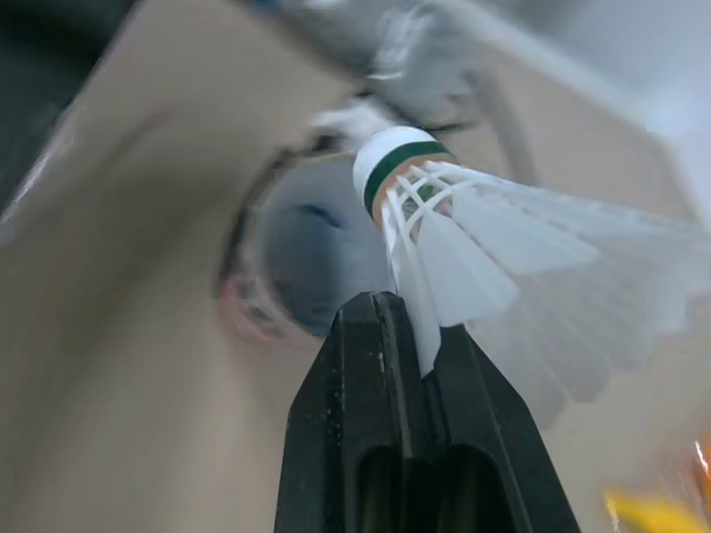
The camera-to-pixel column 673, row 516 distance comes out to thirty-three centimetres.
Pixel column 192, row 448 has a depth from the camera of twenty-two centimetres.
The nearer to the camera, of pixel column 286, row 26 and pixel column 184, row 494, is pixel column 184, row 494.
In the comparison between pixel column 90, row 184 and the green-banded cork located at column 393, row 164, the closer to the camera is the green-banded cork located at column 393, row 164.
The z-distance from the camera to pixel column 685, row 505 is thirty-six centimetres.
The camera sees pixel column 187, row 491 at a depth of twenty-one centimetres.
